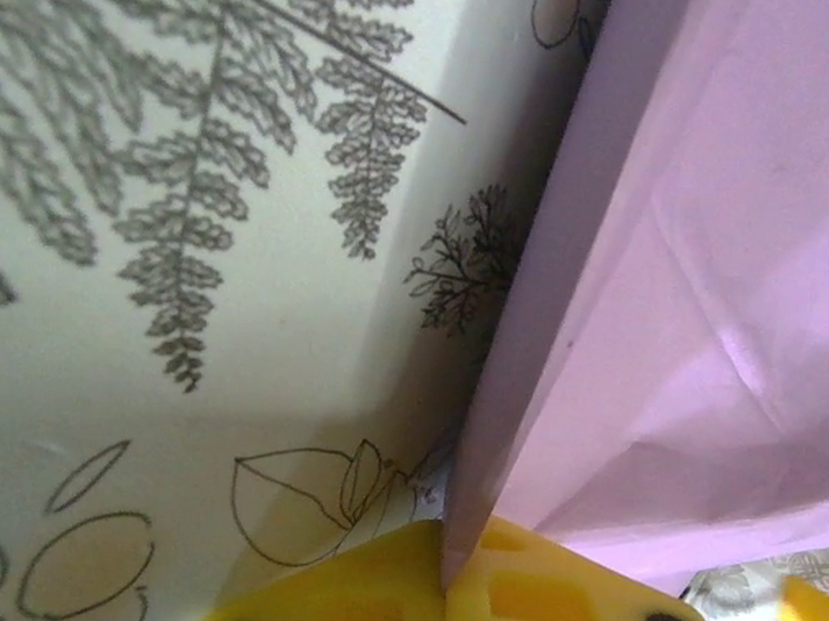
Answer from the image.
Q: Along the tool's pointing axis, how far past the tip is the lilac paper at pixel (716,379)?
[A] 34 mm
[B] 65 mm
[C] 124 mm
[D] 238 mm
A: A
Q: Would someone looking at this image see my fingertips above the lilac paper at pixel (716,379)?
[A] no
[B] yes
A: A
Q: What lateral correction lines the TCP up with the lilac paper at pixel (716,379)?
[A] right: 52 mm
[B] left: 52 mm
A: A
